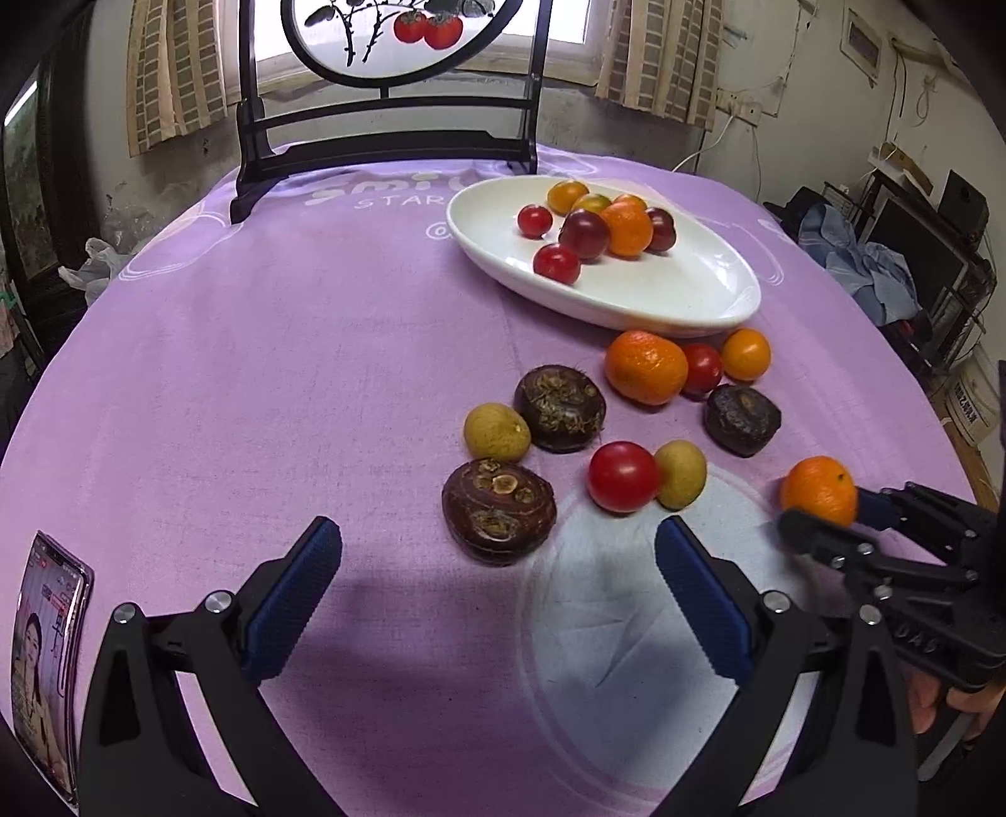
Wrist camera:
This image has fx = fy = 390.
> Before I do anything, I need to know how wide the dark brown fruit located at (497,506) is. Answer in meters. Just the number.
0.041
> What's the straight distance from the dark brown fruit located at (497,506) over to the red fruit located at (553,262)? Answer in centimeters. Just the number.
16.0
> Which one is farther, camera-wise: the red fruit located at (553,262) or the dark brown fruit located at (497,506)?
red fruit
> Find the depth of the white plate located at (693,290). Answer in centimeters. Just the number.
27.3
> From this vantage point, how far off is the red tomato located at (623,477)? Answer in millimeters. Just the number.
142
